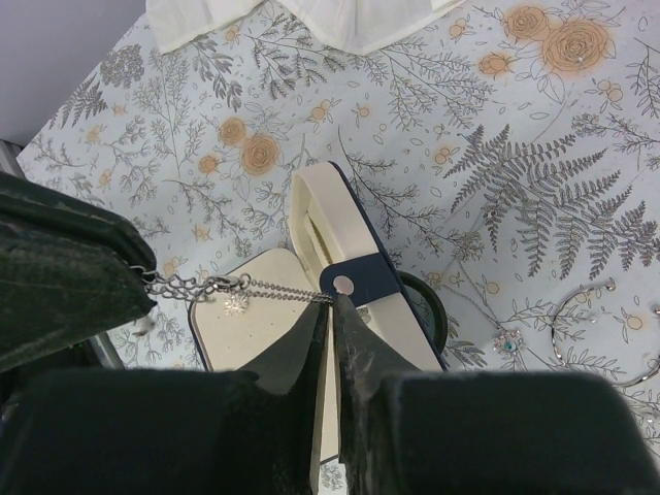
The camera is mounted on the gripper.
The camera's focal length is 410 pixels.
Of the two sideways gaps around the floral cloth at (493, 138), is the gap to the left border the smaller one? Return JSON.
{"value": "no"}
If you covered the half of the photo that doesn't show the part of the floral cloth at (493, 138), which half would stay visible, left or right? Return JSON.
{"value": "right"}
